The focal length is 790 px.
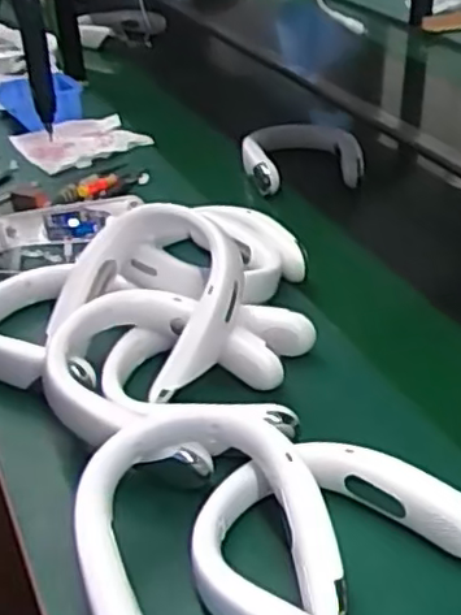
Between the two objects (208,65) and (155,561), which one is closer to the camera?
(155,561)

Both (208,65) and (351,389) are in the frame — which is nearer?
(351,389)

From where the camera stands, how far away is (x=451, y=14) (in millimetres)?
2043

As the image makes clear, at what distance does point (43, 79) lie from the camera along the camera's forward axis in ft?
3.41

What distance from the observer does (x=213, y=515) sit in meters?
0.64

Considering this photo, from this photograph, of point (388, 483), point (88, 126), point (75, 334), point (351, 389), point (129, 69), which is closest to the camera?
point (388, 483)

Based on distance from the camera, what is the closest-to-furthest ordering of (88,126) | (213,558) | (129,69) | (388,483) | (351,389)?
(213,558) < (388,483) < (351,389) < (88,126) < (129,69)

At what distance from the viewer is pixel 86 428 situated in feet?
2.22

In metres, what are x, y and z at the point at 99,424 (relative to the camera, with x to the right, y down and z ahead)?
(-0.108, 0.097, 0.665)

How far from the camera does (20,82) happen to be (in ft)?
4.38

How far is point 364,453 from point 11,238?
0.51 metres

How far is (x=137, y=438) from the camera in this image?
2.075 feet

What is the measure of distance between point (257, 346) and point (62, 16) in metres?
1.20

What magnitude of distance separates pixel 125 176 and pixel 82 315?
18.57 inches

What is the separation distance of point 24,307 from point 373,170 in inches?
65.05

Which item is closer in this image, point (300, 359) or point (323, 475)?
point (323, 475)

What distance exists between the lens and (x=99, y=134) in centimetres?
130.2

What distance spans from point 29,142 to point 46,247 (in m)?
0.34

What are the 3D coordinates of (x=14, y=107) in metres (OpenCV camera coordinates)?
(-0.352, -0.327, 1.328)

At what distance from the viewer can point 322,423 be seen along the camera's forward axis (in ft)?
2.61

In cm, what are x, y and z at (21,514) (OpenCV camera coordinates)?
(-17.7, 17.6, 68.5)

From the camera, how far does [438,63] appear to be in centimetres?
196.1

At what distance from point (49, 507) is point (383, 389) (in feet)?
1.22
